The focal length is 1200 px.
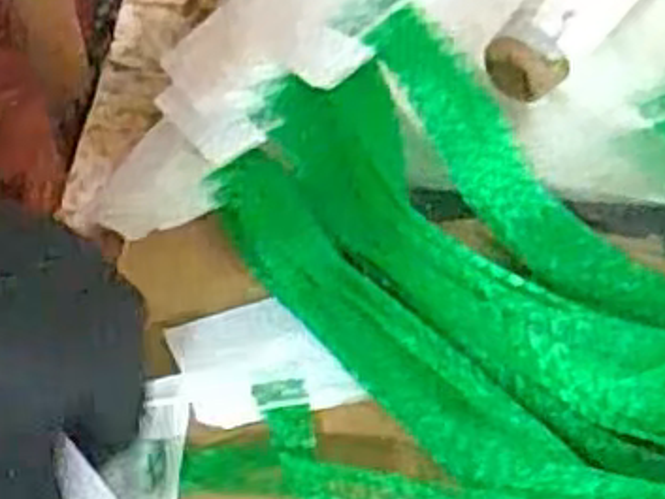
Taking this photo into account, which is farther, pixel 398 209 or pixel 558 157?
pixel 558 157

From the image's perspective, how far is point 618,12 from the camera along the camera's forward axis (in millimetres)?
401

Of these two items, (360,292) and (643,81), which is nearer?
(360,292)

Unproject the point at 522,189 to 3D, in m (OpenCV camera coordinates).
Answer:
(0.058, -0.018, 0.378)

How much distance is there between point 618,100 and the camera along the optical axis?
0.389 m

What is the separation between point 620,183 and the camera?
0.394 metres

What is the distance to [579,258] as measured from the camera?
38.0cm

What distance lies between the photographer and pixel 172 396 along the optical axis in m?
0.356

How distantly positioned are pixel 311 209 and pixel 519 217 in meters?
0.068

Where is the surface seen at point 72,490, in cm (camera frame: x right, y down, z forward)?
(-7.3, 6.7, 32.7)

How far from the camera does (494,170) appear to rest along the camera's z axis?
0.377 metres

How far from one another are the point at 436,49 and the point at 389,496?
0.137 m

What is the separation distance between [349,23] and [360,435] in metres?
0.126

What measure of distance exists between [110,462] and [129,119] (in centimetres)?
13.1

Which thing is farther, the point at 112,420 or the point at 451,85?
the point at 451,85

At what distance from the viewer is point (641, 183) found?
1.287ft

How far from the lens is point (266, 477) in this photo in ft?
1.131

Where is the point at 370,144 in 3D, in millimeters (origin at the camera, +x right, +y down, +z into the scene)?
(11, -31, 360)

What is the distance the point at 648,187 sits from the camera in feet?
1.287

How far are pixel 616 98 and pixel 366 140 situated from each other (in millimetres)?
87

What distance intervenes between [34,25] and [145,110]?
67 mm
